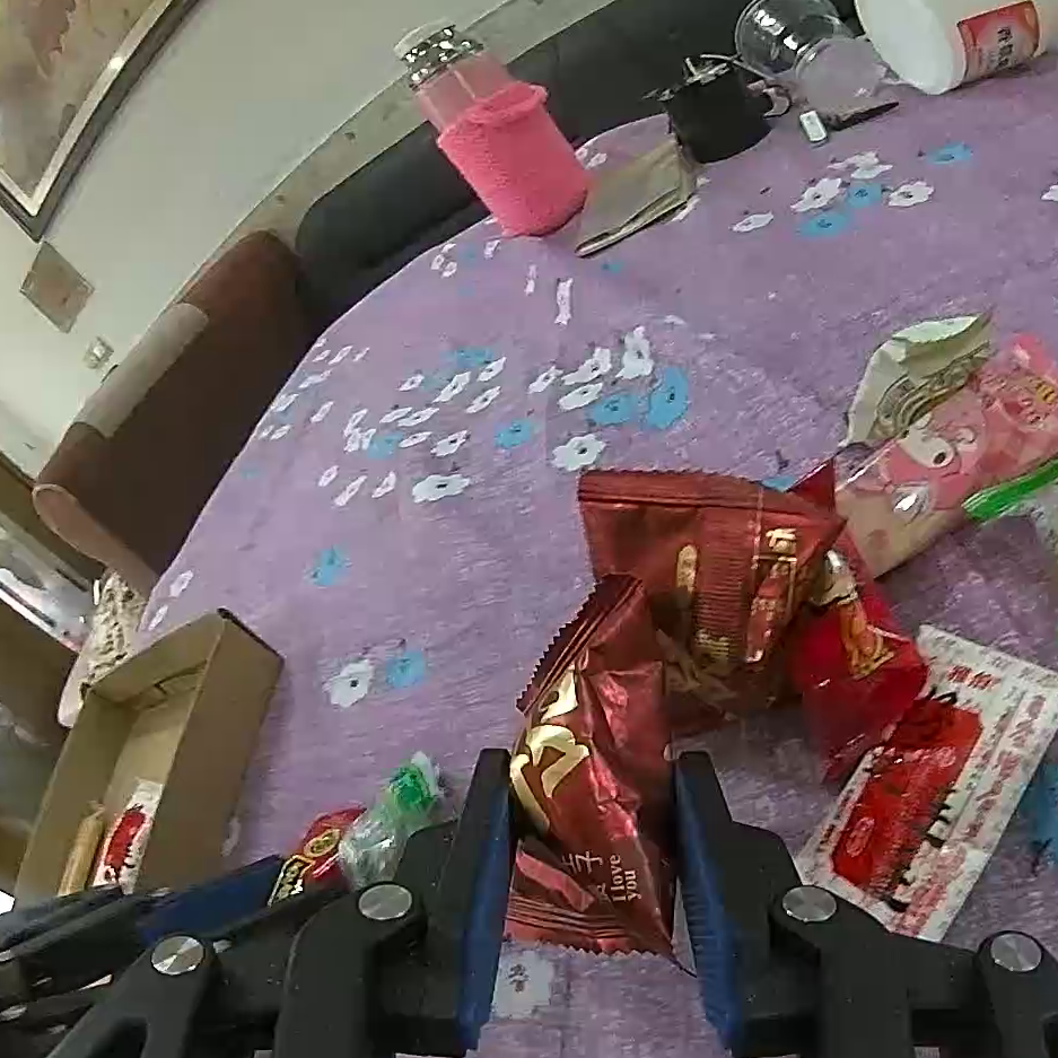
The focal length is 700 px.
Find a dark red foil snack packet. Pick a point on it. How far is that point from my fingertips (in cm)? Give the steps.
Where the fingertips would meet: pixel (592, 781), depth: about 12.9 cm
Dark red foil snack packet: pixel (597, 771), depth: about 10.6 cm
Ahead = object depth - fingertip depth = 10.6 - 12.9 = -2.3 cm
Right of the fingertips: about 0.1 cm
Down from the fingertips: about -0.8 cm
Straight-line distance = sqrt(ahead^2 + right^2 + down^2) = sqrt((-2.3)^2 + 0.1^2 + (-0.8)^2) = 2.4 cm
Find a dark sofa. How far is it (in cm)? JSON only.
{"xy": [395, 193], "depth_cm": 131.5}
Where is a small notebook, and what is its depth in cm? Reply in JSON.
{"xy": [637, 200], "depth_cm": 37.6}
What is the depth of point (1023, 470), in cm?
13.2
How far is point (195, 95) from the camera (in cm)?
127.5
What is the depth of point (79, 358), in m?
2.036
